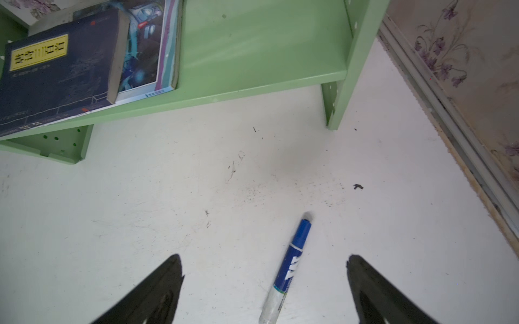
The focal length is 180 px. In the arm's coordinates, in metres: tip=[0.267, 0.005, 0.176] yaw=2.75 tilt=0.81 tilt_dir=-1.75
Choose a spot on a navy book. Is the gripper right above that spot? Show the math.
Navy book: at (60, 79)
Where the gripper would land: (287, 239)
Offset right in the image ≈ -0.255 m
Offset up in the image ≈ 0.178 m
Image right, in the arm's axes = (cos(yaw), sin(yaw)) = (cos(2.75), sin(2.75)) = (-0.924, 0.382)
Image up, in the arm's axes = (-sin(yaw), cos(yaw)) = (-0.382, -0.924)
Move = offset right × image right + offset up × image up = -0.255 × (-0.924, 0.382) + 0.178 × (-0.382, -0.924) = (0.168, -0.262) m
New position = tip + move = (0.267, 0.005) + (0.168, -0.262) = (0.435, -0.257) m
Distance to move = √(0.168² + (-0.262)²) = 0.311 m
Lined up (within 0.02 m)? 0.311 ≥ 0.02, so no
